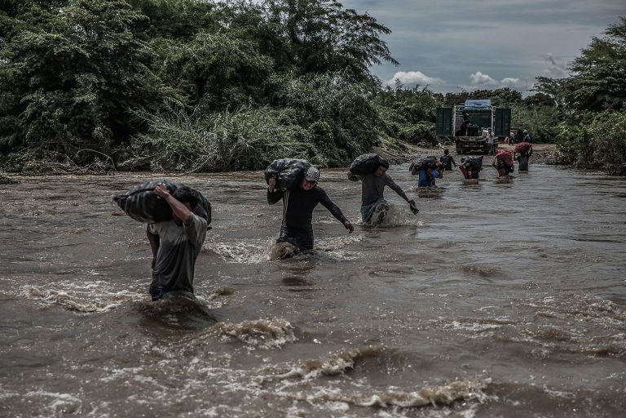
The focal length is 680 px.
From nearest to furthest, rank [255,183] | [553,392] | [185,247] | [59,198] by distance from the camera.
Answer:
1. [553,392]
2. [185,247]
3. [59,198]
4. [255,183]

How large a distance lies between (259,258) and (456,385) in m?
4.43

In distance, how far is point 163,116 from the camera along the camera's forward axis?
24.6 meters

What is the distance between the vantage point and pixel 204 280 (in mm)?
7145

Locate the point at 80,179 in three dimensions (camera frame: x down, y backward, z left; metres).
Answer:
(-0.86, -19.66, 6.74)

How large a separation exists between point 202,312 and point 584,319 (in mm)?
3129

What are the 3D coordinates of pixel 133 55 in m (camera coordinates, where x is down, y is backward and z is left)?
(-5.55, -24.50, 6.49)

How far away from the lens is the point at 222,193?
16.2 m

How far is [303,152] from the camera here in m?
24.1

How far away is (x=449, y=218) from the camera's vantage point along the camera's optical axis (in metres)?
12.2

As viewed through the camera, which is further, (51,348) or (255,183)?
(255,183)

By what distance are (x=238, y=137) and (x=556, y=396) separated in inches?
758

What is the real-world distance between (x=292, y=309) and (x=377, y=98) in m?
33.4

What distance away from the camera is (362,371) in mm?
4449

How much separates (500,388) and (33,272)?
5185 millimetres

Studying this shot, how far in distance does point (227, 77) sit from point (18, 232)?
1701 centimetres

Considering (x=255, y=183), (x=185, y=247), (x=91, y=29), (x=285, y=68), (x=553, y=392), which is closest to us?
(x=553, y=392)

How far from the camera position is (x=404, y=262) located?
8047mm

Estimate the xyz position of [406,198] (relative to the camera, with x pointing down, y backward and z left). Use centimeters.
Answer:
(-16, -1059, -146)

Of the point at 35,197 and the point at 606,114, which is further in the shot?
the point at 606,114

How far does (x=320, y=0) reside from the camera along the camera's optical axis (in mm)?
34625

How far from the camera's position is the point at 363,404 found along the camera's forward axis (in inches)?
153

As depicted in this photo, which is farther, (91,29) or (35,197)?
(91,29)
